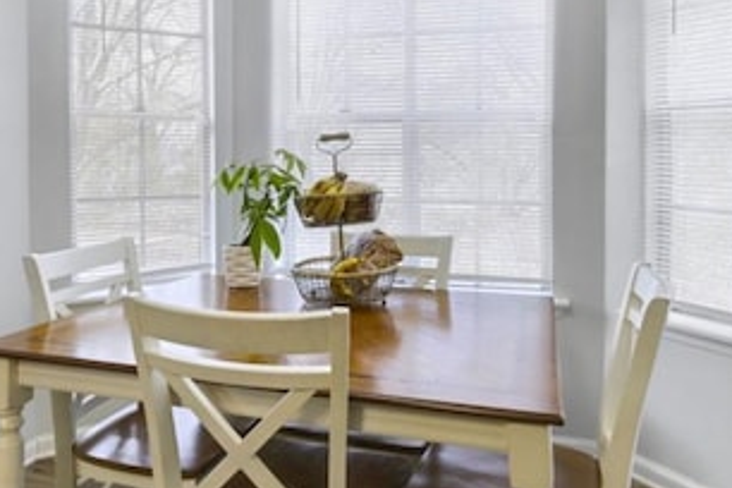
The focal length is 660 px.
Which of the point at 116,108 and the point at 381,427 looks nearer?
the point at 381,427

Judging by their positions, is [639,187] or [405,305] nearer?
[405,305]

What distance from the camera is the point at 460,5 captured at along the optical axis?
2.82 meters

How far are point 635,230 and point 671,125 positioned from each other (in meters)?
0.43

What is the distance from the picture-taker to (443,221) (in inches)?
117

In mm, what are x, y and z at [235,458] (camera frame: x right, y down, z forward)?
(-245, 396, 1295)

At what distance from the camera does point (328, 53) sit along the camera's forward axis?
3009 millimetres

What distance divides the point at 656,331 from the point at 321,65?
6.98 ft

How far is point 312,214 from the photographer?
5.83ft

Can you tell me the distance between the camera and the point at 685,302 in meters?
2.51

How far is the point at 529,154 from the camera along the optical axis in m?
2.82

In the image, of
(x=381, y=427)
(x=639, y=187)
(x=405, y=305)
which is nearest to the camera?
(x=381, y=427)

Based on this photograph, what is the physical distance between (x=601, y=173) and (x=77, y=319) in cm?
203

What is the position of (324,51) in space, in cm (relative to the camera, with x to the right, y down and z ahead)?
(-19, -90, 302)

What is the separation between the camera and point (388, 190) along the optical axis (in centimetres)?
301

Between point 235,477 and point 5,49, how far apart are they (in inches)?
76.7

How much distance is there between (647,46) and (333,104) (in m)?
1.35

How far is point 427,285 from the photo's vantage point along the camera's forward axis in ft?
7.85

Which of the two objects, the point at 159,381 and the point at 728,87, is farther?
the point at 728,87

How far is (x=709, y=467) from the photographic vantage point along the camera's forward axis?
95.4 inches

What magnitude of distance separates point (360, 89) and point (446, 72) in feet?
1.32

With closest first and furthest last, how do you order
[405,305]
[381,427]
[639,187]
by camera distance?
[381,427] < [405,305] < [639,187]

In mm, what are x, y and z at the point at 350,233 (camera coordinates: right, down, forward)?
(-74, -63, 3189)
